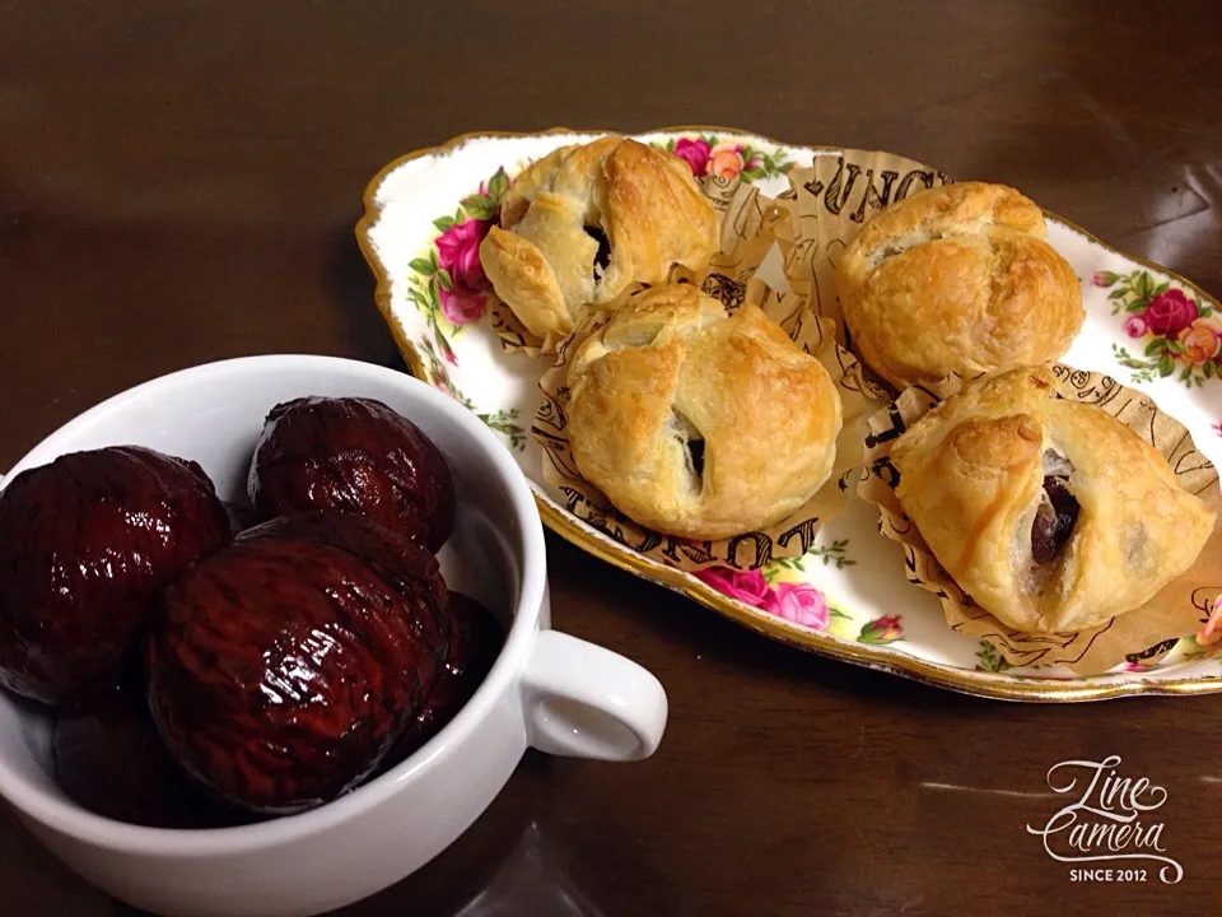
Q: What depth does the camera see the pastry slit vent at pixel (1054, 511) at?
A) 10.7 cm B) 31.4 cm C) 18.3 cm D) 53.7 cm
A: B
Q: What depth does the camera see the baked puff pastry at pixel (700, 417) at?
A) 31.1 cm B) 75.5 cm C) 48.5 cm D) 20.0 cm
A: A
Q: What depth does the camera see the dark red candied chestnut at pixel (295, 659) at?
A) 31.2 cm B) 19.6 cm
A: B
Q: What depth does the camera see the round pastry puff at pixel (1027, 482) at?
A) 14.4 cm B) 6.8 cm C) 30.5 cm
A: C
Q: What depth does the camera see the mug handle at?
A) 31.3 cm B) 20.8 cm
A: B
